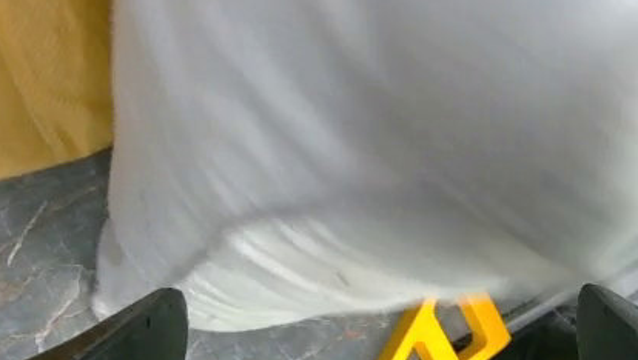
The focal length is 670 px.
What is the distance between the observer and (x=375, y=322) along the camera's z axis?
44.7 cm

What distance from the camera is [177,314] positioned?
0.474 ft

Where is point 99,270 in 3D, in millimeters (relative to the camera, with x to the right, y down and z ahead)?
(-109, 46, 344)

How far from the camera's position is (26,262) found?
1.090 ft

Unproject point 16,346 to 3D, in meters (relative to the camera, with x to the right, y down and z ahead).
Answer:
(-0.143, 0.080, 0.327)

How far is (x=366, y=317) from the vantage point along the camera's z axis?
444 millimetres

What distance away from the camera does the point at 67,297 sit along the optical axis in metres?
0.341

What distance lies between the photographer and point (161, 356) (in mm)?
131

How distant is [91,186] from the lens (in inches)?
13.83

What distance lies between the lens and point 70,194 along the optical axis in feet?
1.132

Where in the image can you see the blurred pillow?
[404,80]
